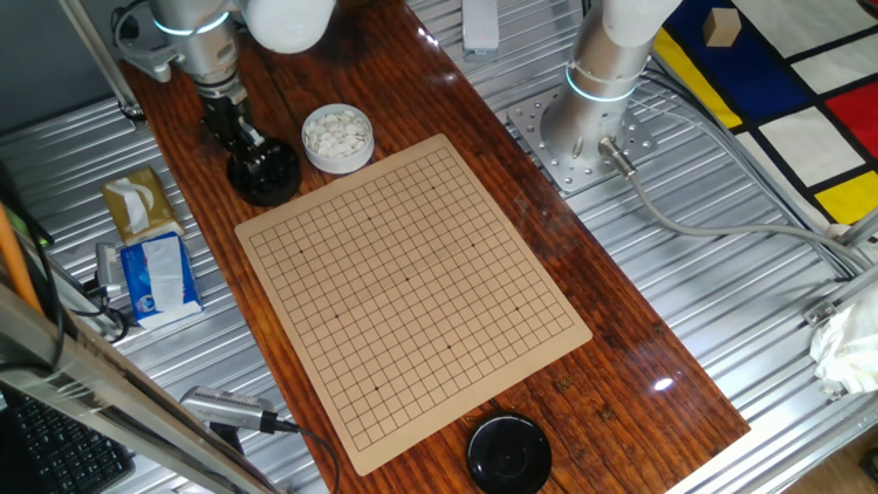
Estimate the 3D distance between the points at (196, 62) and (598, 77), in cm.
61.7
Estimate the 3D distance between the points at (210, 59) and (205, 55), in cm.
1.0
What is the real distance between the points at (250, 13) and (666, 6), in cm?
57.1
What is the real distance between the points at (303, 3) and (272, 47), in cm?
7.0
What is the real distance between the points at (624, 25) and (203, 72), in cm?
60.8
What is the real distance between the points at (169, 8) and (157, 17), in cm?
3.3
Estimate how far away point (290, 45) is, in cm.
77.6
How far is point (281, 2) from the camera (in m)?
0.73
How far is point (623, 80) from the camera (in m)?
1.03
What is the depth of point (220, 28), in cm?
85.6
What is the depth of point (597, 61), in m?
1.01
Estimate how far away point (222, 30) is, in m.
0.86
